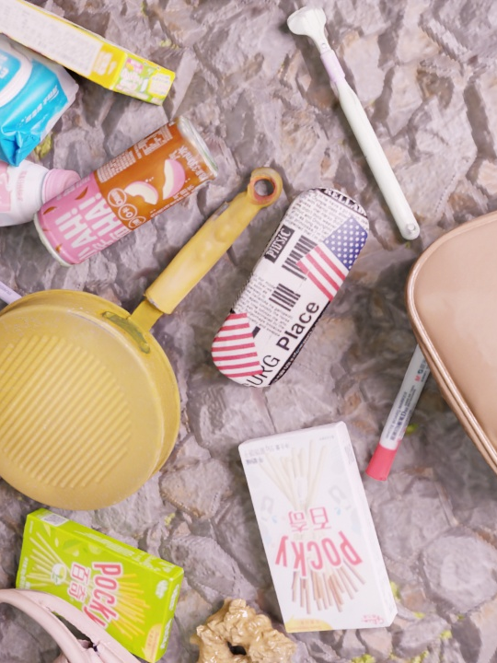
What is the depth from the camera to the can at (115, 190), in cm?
68.1
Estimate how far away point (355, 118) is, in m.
0.61
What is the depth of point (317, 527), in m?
0.65
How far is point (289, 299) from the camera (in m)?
0.59
